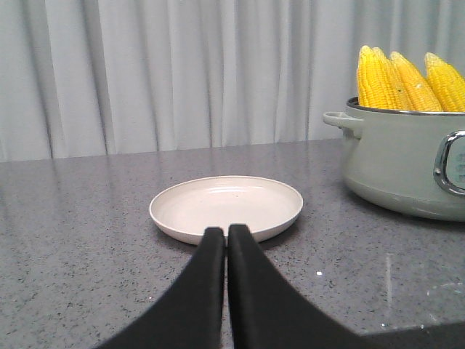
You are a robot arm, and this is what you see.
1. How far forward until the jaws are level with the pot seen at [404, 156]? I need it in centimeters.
28.3 centimeters
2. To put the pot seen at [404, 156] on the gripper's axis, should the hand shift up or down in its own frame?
down
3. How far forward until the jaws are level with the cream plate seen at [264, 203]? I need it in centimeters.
33.8 centimeters
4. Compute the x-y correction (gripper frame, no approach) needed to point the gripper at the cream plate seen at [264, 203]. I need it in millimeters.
right 60 millimeters, down 168 millimeters
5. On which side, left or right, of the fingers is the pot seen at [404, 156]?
right
